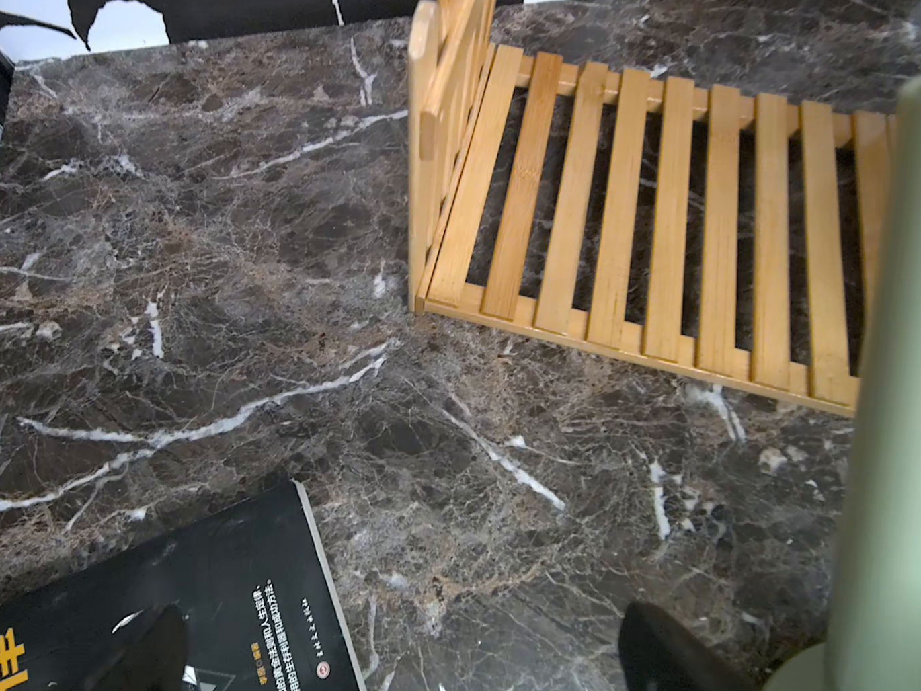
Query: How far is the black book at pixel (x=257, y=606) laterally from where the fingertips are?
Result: 7.1 cm left
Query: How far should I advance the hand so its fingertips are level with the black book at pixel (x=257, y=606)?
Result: 8.8 cm
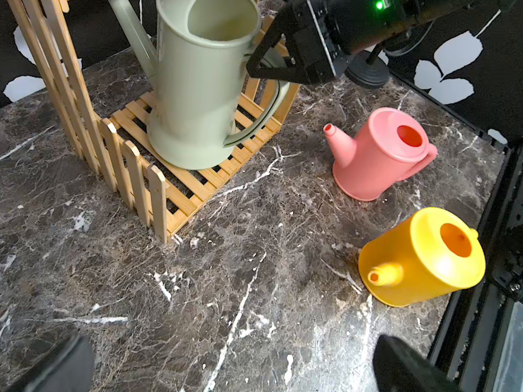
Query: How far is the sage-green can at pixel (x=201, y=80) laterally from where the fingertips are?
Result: 3.4 cm left
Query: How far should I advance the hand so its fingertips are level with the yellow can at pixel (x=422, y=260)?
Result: 20.0 cm
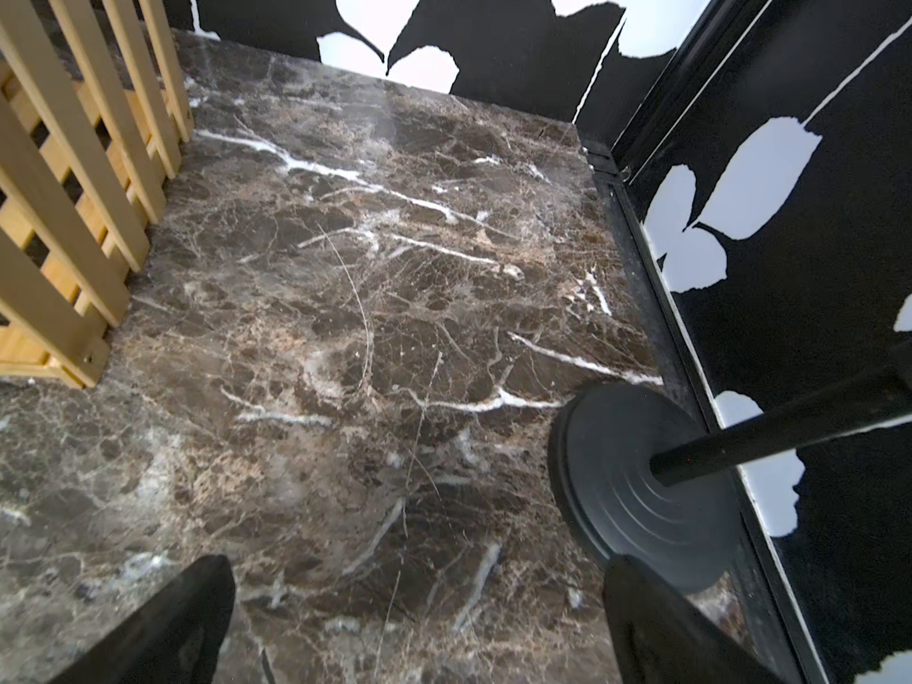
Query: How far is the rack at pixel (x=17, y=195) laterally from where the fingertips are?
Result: 14.7 cm left
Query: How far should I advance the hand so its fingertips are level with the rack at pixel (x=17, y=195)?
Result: 8.7 cm
